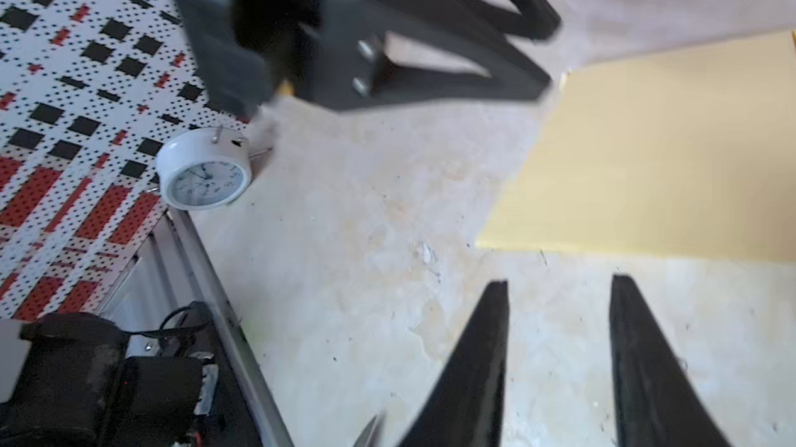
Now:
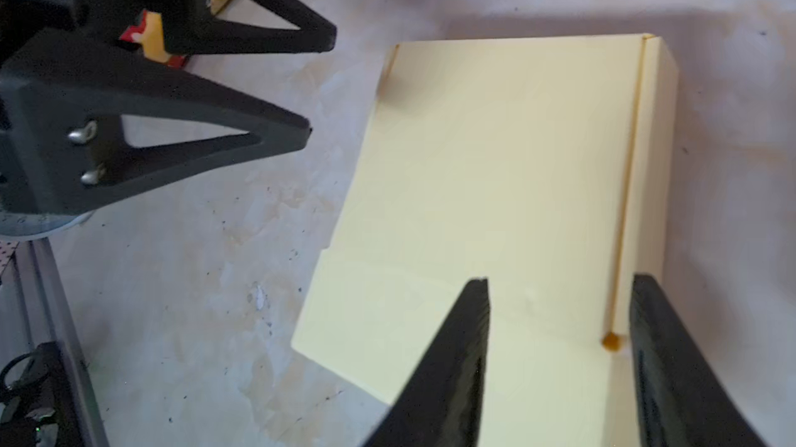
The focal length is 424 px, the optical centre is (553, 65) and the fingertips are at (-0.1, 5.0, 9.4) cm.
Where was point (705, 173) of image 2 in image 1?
out of view
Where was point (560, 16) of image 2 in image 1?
[705, 35]
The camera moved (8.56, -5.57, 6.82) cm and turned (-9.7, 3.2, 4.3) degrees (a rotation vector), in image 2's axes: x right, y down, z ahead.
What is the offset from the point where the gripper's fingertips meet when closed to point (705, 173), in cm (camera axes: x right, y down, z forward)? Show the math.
In image 1: out of view, so can't triangulate
Estimated depth ≈ 17.9 cm
Right of the camera ≈ 6.4 cm
Down from the camera ≈ 4.3 cm
Offset = (right, down, depth) − fingertips = (6.4, 4.3, 17.9) − (-0.1, 5.0, 9.4) = (6.5, -0.7, 8.5) cm
Between the fingers? no
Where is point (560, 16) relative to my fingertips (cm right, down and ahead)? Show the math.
In image 1: (705, 35)
Lens distortion: small
Corrected for the turn = (705, 35) rotated by (9.7, -3.2, -4.3) degrees = (677, -48)
Shift in x = 677 − 560 = 117 px
Pixels from centre = 677 − 553 = 124 px
Depth = (focal length × move right − pixels from centre × move ahead) / shift = (424 × 8.56 − 124 × 6.82) / 117 = (3629.44 − 845.68) / 117 = 2783.76 / 117 = 23.8 cm
Right of the camera ≈ 0.4 cm
Down from the camera ≈ -2.6 cm
Offset = (right, down, depth) − fingertips = (0.4, -2.6, 23.8) − (-0.1, 5.0, 9.4) = (0.5, -7.6, 14.4) cm
Between the fingers? no
